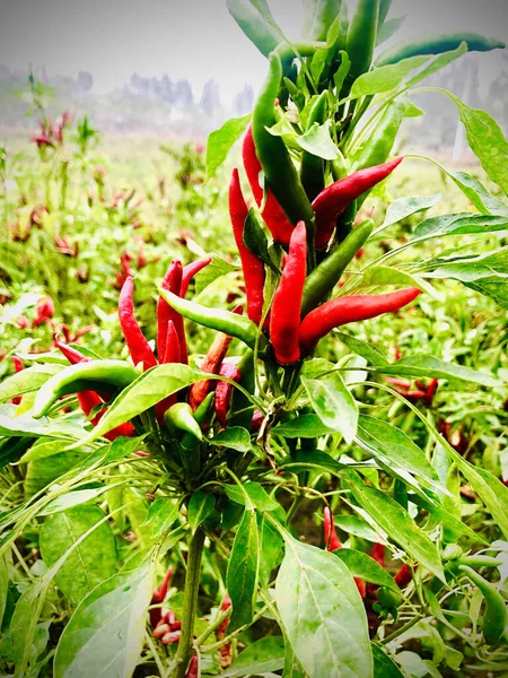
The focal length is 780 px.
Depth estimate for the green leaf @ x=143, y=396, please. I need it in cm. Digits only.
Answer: 32.2
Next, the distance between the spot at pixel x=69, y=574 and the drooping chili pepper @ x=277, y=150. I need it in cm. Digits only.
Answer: 24.7
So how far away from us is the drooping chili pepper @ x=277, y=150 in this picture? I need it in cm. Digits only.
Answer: 34.5
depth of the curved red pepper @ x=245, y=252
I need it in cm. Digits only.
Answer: 37.9
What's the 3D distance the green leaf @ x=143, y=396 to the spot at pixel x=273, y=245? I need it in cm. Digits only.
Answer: 10.6
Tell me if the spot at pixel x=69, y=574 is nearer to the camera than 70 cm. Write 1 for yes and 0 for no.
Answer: 1
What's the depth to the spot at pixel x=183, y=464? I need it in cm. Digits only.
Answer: 39.8
